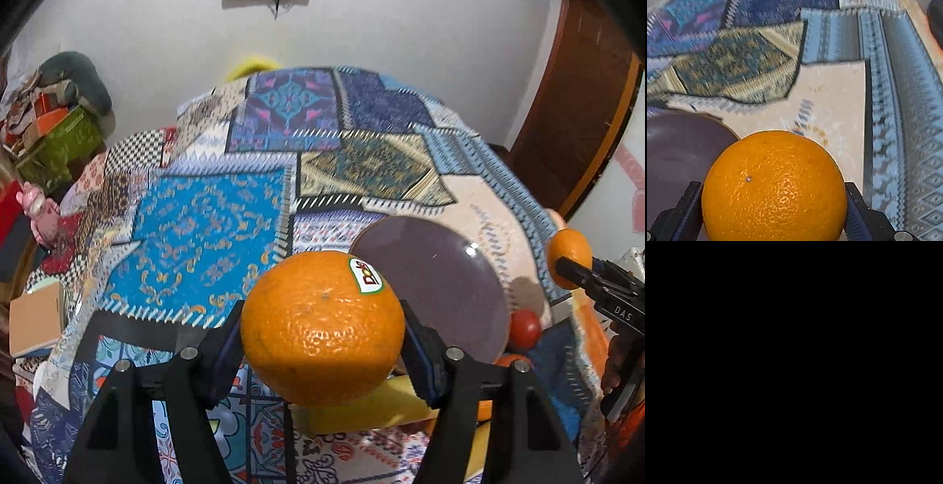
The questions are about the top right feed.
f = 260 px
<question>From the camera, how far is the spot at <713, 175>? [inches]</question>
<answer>3.9 inches from the camera.</answer>
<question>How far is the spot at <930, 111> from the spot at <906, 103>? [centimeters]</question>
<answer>They're about 2.6 centimeters apart.</answer>
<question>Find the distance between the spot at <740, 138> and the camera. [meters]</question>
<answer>Estimated at 0.260 meters.</answer>
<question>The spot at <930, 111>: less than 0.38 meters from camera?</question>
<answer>yes</answer>
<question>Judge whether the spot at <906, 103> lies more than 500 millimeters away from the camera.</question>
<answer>no</answer>
